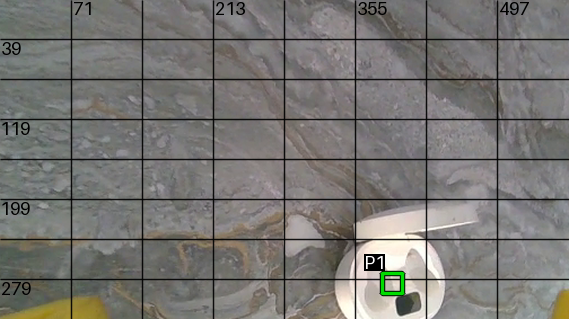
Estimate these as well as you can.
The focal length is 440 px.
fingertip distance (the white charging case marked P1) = 11 centimeters
